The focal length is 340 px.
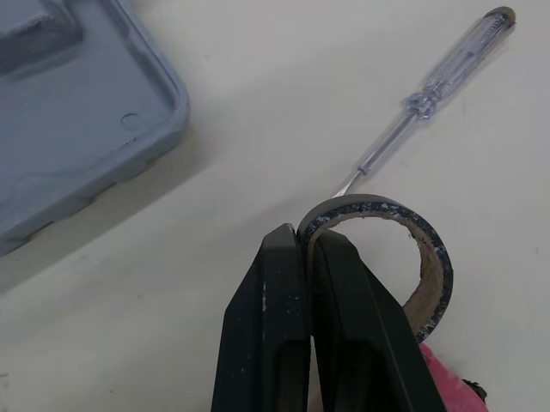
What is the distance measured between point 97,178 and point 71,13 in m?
0.073

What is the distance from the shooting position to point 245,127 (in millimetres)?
140

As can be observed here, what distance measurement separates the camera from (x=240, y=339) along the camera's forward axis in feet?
0.197

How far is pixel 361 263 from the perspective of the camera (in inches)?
2.91

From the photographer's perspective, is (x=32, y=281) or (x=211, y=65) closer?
(x=32, y=281)

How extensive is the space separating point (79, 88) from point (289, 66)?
8.6 centimetres

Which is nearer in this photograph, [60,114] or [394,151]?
[60,114]

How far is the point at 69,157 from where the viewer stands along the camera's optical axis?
0.406ft

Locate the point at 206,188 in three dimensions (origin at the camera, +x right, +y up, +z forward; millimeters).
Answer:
(-28, 8, 134)

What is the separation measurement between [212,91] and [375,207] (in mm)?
93

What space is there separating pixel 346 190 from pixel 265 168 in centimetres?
3.5

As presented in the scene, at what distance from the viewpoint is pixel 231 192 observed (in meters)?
0.135

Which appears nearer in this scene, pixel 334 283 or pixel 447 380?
pixel 334 283

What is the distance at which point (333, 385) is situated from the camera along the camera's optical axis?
0.063m

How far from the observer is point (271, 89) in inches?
5.72

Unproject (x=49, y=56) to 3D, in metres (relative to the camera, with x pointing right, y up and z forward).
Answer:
(-0.087, 0.058, 0.127)

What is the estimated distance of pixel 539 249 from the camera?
0.473 feet

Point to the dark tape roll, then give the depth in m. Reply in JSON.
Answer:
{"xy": [429, 257], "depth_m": 0.087}
